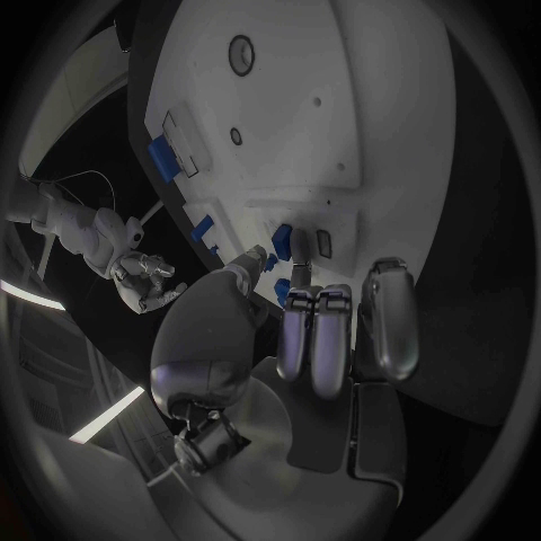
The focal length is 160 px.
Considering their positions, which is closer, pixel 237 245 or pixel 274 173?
pixel 274 173

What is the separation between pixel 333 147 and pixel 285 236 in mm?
73

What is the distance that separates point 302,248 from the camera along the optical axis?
12.7cm

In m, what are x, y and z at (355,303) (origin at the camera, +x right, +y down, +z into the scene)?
(0.092, 0.028, 0.152)

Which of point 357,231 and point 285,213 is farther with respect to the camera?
point 285,213

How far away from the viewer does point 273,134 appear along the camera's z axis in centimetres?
8.5

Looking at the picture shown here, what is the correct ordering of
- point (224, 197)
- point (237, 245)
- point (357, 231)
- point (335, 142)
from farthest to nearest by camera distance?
point (237, 245)
point (224, 197)
point (357, 231)
point (335, 142)

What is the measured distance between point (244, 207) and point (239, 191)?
0.058ft

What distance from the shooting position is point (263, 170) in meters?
0.11

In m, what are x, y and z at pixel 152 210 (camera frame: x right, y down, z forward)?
(-1.061, -0.442, 1.069)

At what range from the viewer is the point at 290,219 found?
12.7 centimetres

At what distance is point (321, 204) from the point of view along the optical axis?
0.10 m

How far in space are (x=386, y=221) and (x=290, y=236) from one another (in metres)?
0.08

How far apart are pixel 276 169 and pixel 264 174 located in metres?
0.01

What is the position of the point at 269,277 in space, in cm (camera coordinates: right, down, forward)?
(-0.4, 0.8, 25.7)

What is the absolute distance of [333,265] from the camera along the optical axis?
0.13 meters

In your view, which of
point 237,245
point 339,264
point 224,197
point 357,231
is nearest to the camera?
point 357,231

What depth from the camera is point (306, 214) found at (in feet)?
0.37

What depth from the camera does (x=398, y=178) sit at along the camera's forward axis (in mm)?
61

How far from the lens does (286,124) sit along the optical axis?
7.5 centimetres

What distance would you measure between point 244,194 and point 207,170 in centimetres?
6.5

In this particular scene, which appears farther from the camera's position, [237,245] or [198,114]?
[237,245]

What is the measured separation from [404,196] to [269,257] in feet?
0.54
